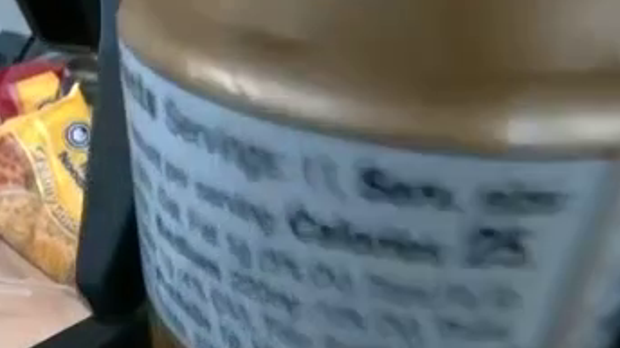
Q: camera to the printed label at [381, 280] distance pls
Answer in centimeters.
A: 5.2 cm
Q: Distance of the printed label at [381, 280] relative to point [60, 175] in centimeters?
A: 43.2 cm
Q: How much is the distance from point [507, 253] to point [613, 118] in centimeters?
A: 1.4 cm
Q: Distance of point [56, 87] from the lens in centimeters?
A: 45.8 cm
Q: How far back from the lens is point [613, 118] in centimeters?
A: 4.7 cm
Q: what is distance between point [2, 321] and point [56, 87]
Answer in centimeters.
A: 18.6 cm
